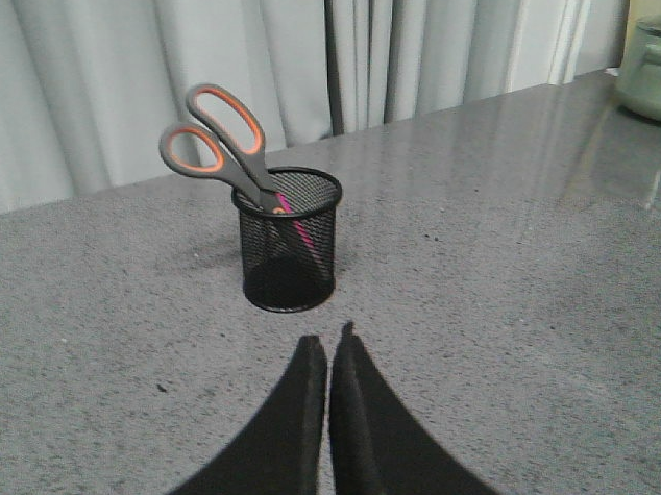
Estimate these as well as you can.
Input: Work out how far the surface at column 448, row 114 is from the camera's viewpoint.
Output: Roughly 854mm.
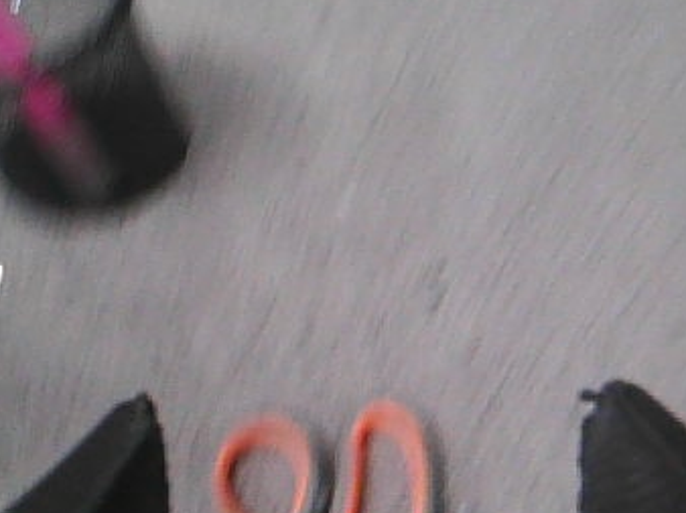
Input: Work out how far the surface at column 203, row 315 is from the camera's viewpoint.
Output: Roughly 389mm.
